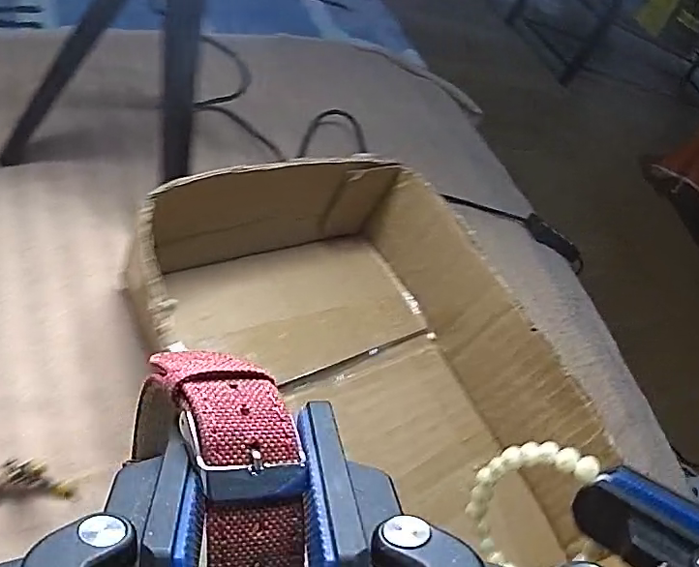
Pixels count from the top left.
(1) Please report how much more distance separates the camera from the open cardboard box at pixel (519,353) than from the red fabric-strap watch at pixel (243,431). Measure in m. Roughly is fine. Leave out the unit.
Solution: 0.21
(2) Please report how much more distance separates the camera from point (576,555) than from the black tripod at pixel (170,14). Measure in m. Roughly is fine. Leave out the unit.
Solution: 0.04
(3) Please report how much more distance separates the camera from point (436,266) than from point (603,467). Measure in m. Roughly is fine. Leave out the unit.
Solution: 0.06
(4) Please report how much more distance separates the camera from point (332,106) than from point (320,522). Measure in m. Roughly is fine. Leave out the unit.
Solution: 0.38
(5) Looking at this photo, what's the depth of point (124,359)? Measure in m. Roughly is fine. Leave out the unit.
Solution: 0.27
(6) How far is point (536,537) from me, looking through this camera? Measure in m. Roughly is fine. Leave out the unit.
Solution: 0.29
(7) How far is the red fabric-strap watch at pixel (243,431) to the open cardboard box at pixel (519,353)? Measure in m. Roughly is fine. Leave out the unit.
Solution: 0.24
